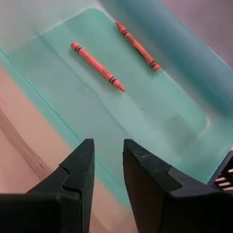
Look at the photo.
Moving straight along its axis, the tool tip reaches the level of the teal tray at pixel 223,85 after 14.7 cm.
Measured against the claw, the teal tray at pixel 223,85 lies right.
